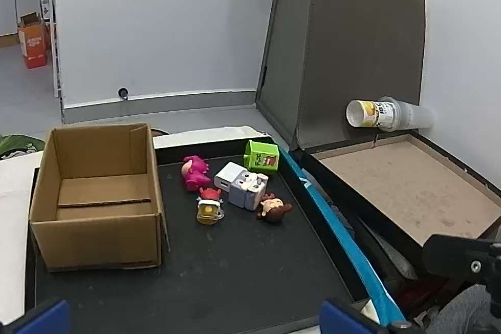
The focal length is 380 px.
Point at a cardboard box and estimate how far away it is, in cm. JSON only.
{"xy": [118, 223], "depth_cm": 43.1}
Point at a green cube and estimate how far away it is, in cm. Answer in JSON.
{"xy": [261, 158], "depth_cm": 62.9}
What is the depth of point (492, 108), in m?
0.69
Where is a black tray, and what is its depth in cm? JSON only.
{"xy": [238, 280], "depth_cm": 50.4}
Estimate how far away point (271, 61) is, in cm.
167.5
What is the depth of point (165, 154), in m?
0.66
